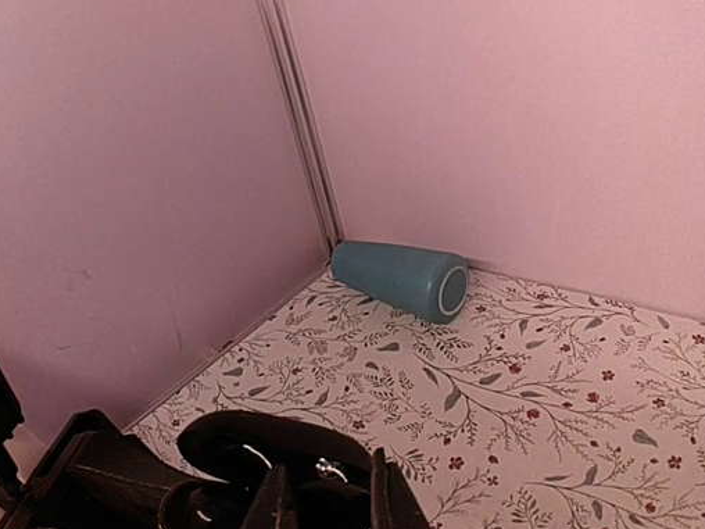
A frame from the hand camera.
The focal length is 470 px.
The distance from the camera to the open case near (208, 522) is 9.8 centimeters.
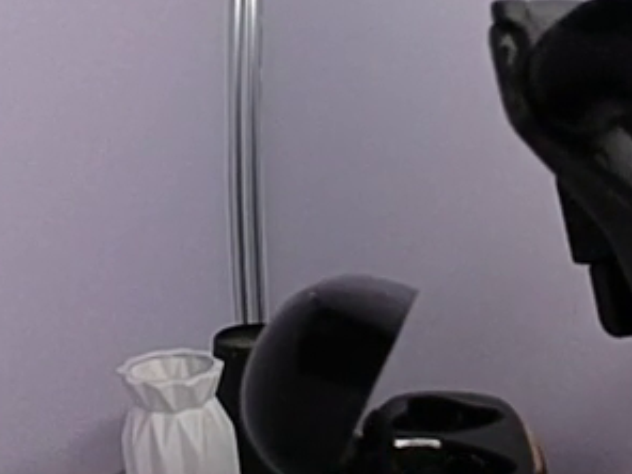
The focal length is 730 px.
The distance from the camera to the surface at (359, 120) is 85.5 centimeters.
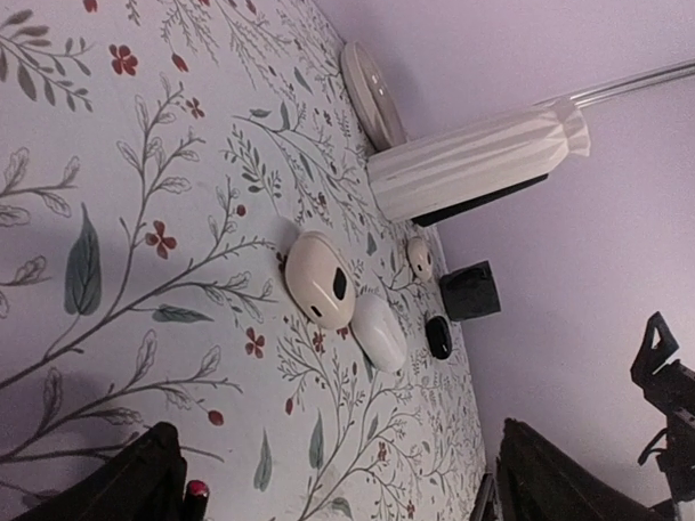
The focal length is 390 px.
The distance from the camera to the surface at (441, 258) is 73.1 centimeters.
